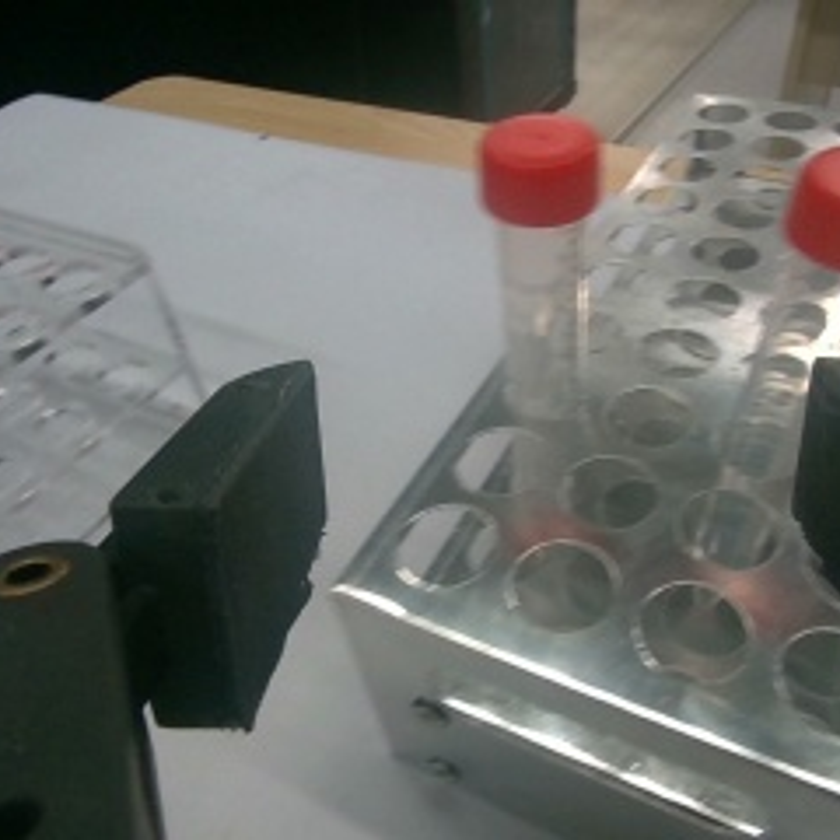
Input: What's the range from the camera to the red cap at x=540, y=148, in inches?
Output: 4.9 in.
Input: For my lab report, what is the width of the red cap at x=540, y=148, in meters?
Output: 0.019 m.
